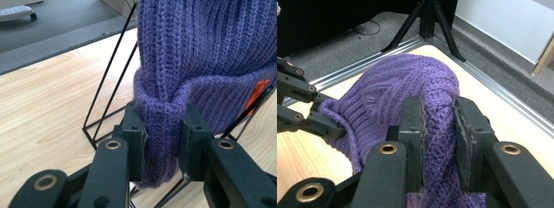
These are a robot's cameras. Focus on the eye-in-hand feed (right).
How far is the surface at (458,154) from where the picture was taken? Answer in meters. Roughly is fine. 0.09 m.
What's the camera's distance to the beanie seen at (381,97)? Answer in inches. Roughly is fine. 6 in.
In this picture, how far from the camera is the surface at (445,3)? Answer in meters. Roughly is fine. 1.35 m.
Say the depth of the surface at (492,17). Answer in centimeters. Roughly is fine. 145 cm.
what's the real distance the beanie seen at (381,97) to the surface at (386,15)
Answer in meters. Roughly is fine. 1.84 m.
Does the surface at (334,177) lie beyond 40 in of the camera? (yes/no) No.
